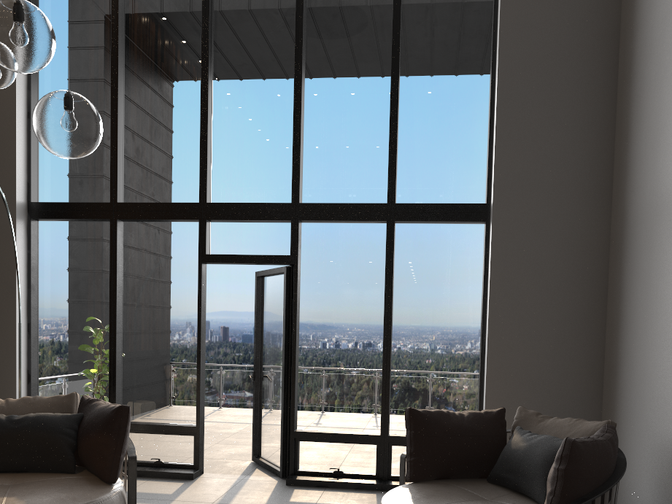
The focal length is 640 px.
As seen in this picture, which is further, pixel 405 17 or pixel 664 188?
pixel 405 17

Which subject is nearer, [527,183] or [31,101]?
[527,183]

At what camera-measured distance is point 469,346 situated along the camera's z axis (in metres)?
5.59

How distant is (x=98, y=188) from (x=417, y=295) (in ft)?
10.4

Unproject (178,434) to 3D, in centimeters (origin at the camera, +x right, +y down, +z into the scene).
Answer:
(-148, 169, 581)

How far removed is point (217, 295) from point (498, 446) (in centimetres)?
2047

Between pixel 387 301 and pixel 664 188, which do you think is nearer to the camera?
pixel 664 188

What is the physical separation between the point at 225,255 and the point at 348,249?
3.66 feet

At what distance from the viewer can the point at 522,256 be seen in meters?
5.36

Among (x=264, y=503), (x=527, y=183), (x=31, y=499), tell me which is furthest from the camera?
(x=527, y=183)

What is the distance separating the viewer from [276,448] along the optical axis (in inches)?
233

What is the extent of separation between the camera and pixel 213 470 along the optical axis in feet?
19.6

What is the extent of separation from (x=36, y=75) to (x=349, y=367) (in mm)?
4048

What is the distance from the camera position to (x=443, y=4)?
19.6 feet

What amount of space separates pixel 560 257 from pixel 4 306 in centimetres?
499

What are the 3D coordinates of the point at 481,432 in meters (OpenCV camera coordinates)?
(1.00, 1.22, 4.20)

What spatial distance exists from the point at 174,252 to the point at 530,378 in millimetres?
3416

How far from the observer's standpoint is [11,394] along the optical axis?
19.3ft

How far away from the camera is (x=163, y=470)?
568 centimetres

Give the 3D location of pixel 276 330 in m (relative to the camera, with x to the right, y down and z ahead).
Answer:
(-0.58, 0.76, 6.14)

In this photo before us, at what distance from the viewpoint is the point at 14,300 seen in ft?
19.6

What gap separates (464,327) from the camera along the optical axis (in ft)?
18.4

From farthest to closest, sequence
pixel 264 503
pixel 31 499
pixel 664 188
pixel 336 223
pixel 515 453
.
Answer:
pixel 336 223, pixel 264 503, pixel 664 188, pixel 515 453, pixel 31 499
